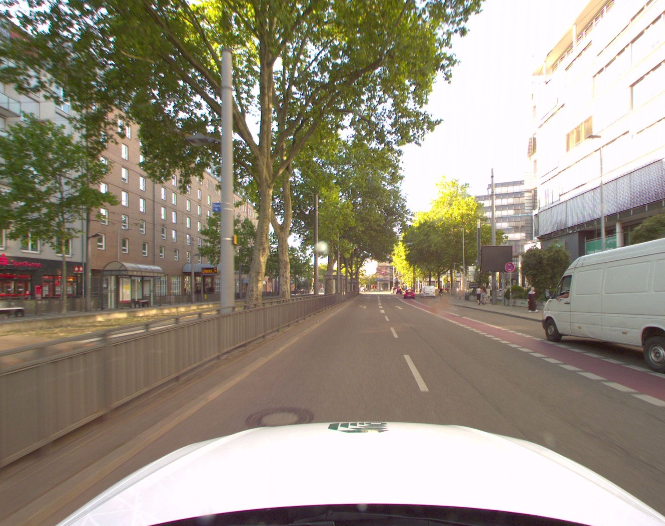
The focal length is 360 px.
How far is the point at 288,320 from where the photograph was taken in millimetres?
11958

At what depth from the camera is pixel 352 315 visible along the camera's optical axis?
20.8 meters

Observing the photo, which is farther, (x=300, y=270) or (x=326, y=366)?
(x=300, y=270)

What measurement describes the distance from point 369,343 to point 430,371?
3.71 m

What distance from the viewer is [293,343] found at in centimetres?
999

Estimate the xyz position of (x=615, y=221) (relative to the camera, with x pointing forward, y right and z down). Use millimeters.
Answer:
(27784, 22819, -3302)

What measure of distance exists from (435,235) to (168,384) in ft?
193

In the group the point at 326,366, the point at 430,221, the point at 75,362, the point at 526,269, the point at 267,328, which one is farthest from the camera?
the point at 430,221

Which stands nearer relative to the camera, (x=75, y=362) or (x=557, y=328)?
(x=75, y=362)

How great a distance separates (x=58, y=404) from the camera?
10.7 feet

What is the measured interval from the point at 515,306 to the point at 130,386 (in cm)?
2796

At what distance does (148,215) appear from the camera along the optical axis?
49.0m

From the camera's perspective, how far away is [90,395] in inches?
144

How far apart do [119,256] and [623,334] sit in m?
47.3

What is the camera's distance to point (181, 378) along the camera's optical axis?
5266 mm

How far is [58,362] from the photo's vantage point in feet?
11.7

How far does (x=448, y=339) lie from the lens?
10866 millimetres

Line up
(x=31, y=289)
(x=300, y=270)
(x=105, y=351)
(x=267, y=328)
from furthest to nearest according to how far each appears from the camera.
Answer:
(x=300, y=270)
(x=31, y=289)
(x=267, y=328)
(x=105, y=351)

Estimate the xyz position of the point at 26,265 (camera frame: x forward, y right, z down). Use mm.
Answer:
(30465, -24615, 293)

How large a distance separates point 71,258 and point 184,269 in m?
20.9

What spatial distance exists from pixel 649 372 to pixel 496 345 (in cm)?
361

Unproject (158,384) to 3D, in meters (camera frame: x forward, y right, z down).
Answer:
(4.71, -2.26, 1.57)

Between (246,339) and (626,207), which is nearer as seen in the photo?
(246,339)
